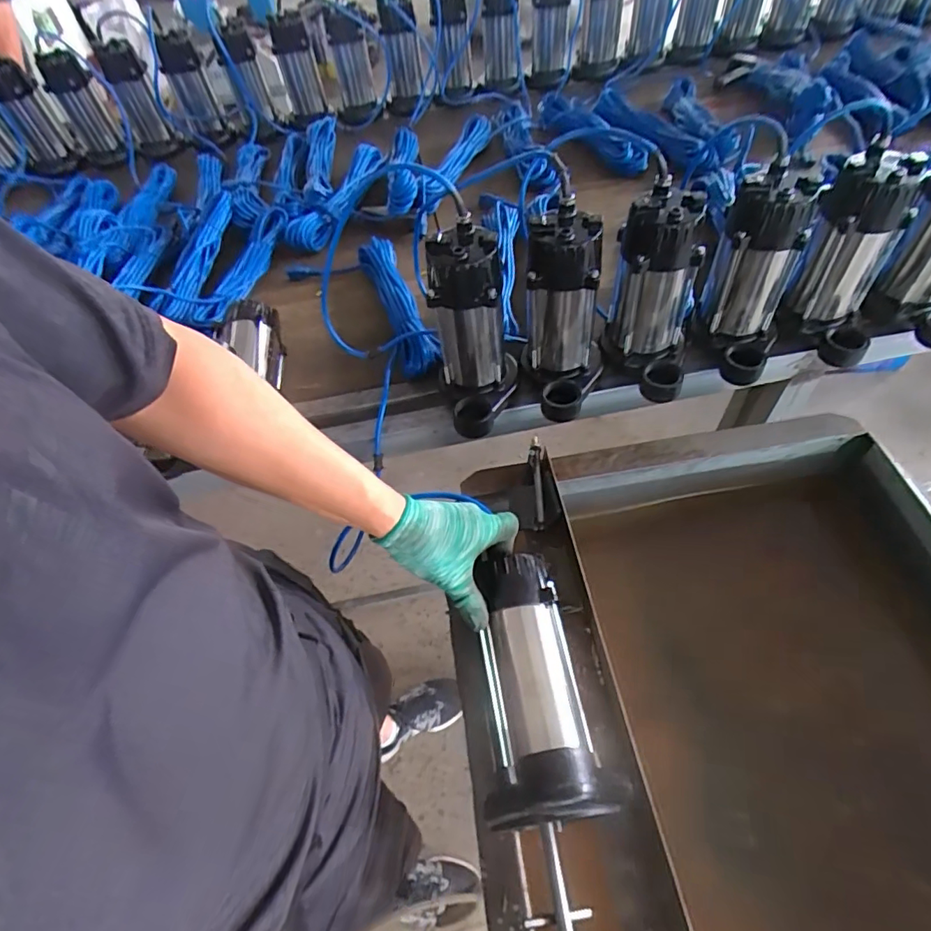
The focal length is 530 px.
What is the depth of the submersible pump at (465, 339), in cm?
69.6
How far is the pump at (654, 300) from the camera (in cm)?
70.7
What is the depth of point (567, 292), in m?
0.650
